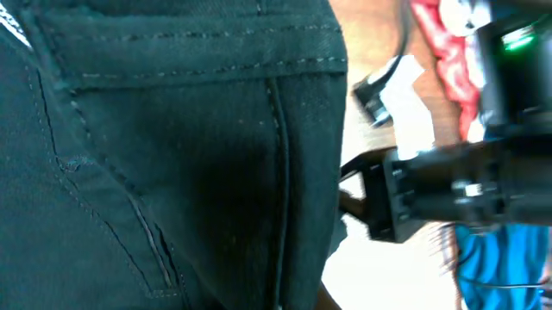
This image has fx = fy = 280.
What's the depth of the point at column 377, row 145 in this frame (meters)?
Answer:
0.345 meters
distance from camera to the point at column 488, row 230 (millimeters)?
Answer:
185 millimeters
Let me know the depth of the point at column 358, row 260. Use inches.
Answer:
12.8 inches
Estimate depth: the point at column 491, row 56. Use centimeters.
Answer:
15.3 centimeters
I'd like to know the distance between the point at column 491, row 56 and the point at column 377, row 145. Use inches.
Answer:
7.8 inches
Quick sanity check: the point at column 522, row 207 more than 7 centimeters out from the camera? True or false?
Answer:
true
